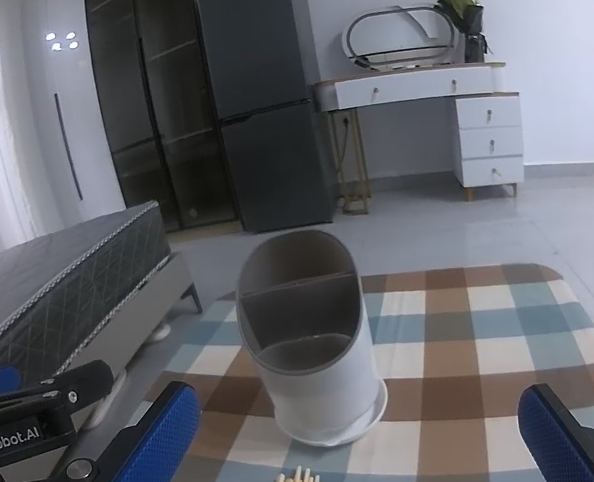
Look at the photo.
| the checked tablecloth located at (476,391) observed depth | 0.34 meters |
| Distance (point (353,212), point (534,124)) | 1.29 meters |
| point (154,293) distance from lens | 1.14 meters |
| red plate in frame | nope |
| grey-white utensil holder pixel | (310,341) |
